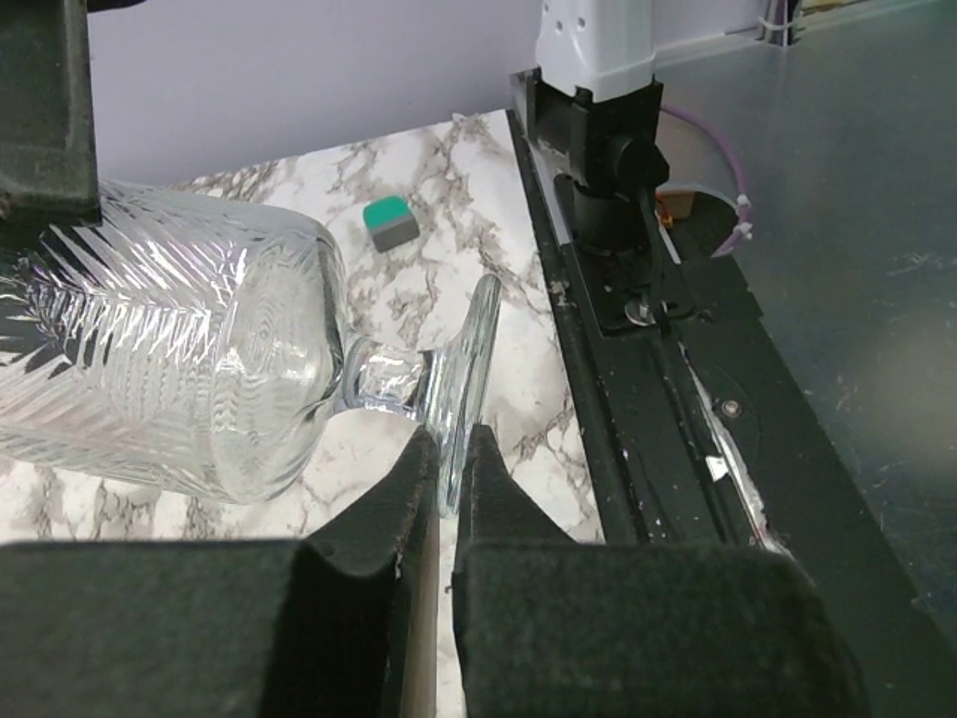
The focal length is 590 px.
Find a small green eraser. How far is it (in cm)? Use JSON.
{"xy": [391, 223], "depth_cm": 53.3}
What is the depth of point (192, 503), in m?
0.41
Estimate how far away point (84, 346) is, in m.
0.11
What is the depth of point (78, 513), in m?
0.42
